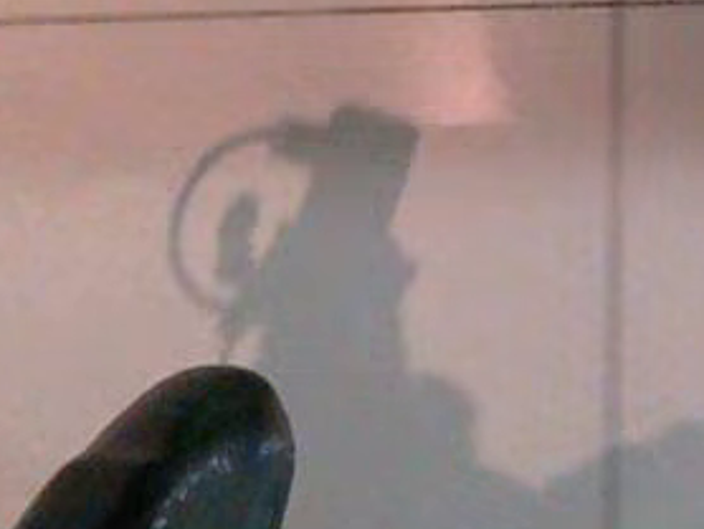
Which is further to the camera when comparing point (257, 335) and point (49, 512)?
point (257, 335)

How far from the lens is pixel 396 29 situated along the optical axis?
0.664m

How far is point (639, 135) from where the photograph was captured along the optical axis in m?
0.619

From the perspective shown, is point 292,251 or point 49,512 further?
point 292,251

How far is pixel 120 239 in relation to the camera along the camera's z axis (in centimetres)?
68.7

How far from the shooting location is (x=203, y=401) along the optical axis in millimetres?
89

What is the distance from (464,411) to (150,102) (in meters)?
0.285

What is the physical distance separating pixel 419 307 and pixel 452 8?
0.191m

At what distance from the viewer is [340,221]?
2.139ft

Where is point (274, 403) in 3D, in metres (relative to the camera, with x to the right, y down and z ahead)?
(-0.007, 0.013, 0.100)

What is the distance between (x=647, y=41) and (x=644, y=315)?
17.2cm

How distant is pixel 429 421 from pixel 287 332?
4.12 inches

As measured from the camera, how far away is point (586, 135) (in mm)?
627

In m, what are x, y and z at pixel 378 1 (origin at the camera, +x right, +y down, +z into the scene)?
(0.019, -0.167, 0.669)

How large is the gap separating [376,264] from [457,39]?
15.2 cm

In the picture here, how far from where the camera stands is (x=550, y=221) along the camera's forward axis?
2.043ft

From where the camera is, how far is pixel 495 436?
23.78 inches

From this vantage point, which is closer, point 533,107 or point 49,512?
point 49,512

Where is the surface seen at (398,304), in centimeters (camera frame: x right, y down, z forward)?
(3.0, 2.5, 63.4)

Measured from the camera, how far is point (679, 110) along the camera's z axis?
0.615 metres

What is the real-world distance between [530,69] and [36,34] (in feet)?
1.073
